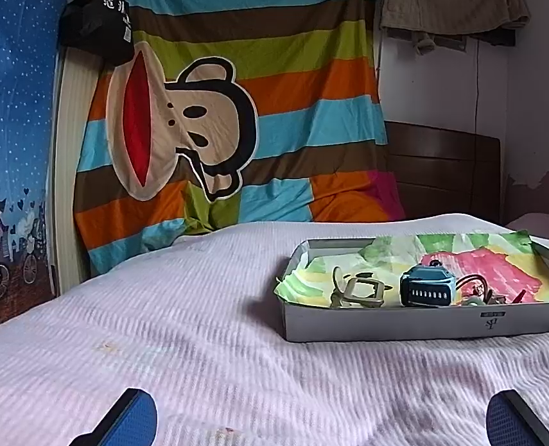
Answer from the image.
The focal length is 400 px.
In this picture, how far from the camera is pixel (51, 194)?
Around 1249 millimetres.

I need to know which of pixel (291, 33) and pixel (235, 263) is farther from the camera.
It would be pixel (291, 33).

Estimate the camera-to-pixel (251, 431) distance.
It's 200 millimetres away.

